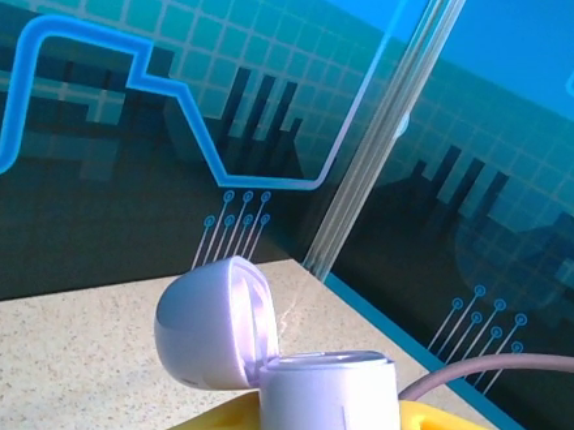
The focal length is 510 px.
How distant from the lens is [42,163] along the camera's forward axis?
0.502 metres

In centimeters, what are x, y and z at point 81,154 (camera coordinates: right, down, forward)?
(-20.3, -5.9, 52.4)

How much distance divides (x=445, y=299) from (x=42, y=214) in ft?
1.904

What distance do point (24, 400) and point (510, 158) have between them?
26.22 inches

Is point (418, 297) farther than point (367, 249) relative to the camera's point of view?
No

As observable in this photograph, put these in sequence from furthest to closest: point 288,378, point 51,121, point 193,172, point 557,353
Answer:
point 557,353 → point 193,172 → point 51,121 → point 288,378

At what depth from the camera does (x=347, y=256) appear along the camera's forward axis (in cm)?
91.3

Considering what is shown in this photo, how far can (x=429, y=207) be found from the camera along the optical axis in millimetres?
807

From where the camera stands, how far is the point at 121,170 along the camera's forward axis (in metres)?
0.567

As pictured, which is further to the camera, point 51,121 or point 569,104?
point 569,104

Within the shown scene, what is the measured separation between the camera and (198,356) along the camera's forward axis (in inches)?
3.18

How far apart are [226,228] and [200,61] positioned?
25.3 centimetres

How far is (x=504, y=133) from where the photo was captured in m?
0.730

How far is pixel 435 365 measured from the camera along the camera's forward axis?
78.1cm

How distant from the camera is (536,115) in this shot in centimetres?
70.0

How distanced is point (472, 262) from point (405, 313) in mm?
150

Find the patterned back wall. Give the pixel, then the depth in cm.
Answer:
(68, 102), 48.9 cm

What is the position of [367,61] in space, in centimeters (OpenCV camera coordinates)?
(12.0, -22.6, 75.6)
